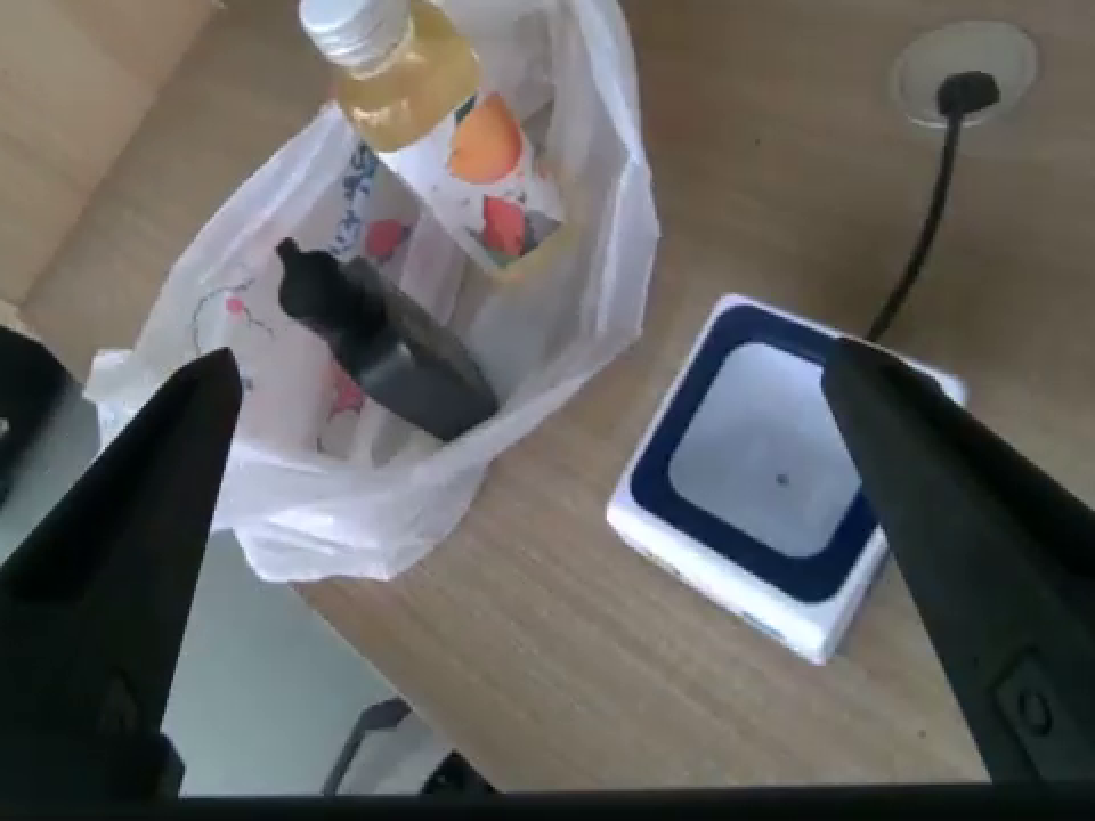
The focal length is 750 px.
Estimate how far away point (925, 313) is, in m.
0.328
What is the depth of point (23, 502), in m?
1.736
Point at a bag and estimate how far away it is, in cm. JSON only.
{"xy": [345, 489], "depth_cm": 33.3}
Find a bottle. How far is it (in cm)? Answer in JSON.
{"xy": [436, 124], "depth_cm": 31.9}
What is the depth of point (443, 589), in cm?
38.3
